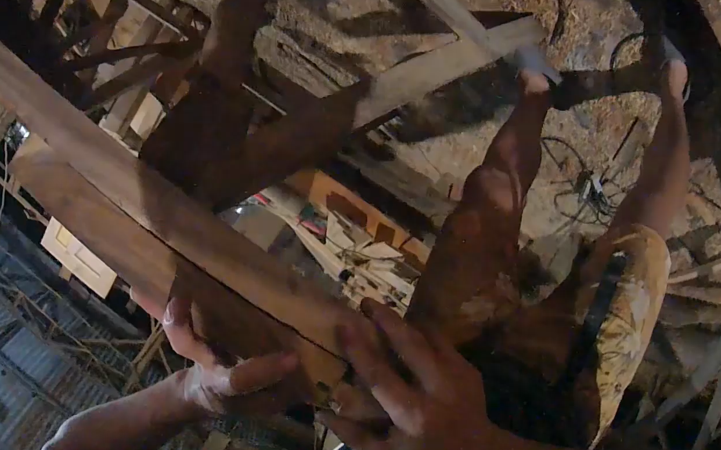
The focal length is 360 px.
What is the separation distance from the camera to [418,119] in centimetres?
132.2

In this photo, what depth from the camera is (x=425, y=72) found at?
1.666 ft

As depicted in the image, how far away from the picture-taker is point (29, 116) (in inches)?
6.41

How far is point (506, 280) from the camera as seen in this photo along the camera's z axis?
19.31 inches

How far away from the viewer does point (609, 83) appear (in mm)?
713

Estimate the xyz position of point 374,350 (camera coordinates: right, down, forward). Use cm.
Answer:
(1.1, 8.3, 22.7)

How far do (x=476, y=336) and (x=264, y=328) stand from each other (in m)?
0.306

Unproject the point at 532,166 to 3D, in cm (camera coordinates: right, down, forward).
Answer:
(36.5, -11.5, 68.0)

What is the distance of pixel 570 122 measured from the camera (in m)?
0.910

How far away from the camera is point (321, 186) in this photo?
1625 mm

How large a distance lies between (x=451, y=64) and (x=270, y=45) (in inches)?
47.50

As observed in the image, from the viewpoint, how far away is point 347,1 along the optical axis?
3.177 ft

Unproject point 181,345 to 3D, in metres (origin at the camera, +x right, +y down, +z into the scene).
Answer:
(-0.109, 0.078, 0.194)

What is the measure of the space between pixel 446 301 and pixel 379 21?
91.9cm

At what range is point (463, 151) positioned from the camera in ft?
4.786
